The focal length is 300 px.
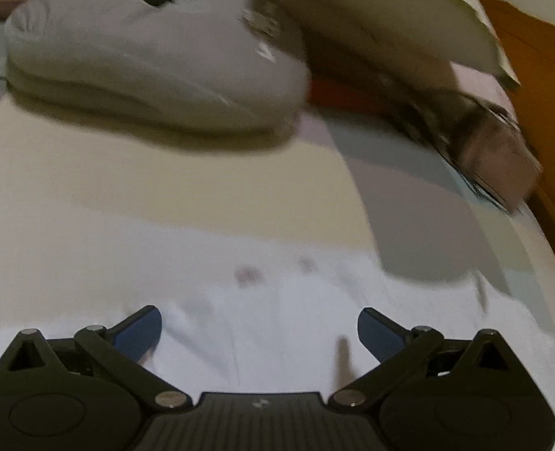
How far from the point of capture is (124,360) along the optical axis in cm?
6.9

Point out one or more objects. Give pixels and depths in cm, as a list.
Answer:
- handbag (496, 158): 45.1 cm

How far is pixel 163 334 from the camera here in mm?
126

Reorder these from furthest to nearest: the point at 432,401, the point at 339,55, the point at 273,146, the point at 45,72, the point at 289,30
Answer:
1. the point at 339,55
2. the point at 289,30
3. the point at 273,146
4. the point at 45,72
5. the point at 432,401

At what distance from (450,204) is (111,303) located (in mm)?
388

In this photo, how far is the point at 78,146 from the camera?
0.176 meters

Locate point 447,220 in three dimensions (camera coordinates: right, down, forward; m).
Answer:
(0.199, -0.008, 0.317)

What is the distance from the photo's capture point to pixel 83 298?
120 mm

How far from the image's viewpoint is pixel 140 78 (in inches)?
6.99

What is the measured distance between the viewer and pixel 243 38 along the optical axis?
24.0 centimetres

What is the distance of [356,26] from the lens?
38.2 cm

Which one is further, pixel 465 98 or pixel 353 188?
pixel 465 98

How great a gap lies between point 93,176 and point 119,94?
67 millimetres

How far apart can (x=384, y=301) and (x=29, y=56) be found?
32.0cm

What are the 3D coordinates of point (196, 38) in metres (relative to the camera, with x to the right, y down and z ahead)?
(-0.063, -0.151, 0.205)

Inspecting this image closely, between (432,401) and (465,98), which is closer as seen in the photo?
(432,401)

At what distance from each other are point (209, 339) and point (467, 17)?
0.444 metres

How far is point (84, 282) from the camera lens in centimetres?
12.5
